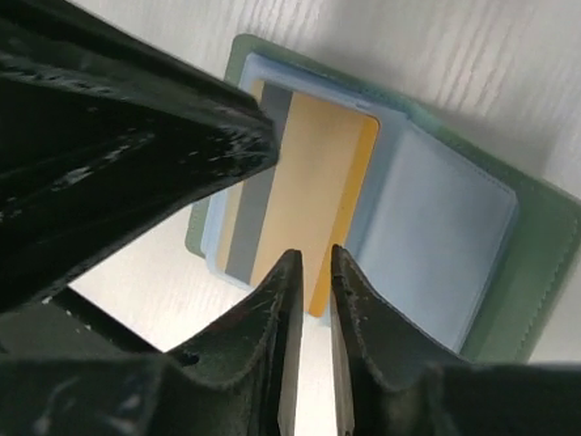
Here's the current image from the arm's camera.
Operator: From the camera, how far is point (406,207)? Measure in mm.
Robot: 188 mm
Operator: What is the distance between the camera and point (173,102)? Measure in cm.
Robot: 11.6 cm
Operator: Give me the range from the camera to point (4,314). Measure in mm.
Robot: 115 mm
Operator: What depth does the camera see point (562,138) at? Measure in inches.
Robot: 6.3 in
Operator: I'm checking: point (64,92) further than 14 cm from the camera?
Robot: no
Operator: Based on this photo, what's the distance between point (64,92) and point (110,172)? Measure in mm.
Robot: 22 mm
